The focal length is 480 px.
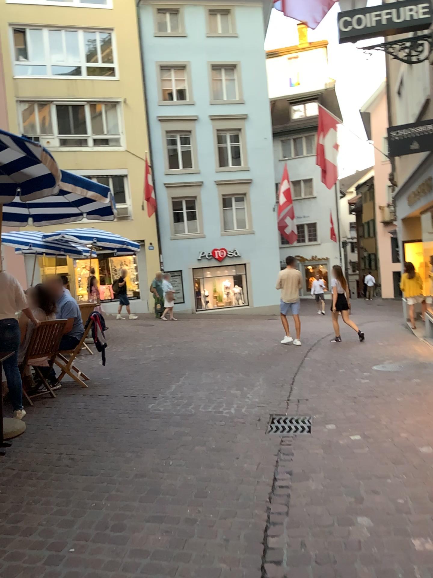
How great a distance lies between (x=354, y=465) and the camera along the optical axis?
3174 mm

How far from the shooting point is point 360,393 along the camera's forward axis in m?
4.83

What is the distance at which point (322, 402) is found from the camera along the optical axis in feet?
15.4

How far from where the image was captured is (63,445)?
3758 mm

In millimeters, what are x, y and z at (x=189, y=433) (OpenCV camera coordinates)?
(-214, 1240, 3959)

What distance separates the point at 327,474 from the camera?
10.1 feet

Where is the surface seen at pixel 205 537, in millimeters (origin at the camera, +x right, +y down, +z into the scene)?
(-52, 1294, 2447)

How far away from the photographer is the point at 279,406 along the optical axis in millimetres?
4664

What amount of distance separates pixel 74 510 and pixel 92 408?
2040mm

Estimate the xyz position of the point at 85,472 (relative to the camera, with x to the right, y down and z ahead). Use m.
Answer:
(-0.87, 1.27, 3.24)

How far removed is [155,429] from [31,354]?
167 centimetres

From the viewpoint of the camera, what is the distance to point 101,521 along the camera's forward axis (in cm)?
261

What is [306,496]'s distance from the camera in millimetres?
2791

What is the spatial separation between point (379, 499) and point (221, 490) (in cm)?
92

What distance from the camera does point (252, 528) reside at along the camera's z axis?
2512 millimetres
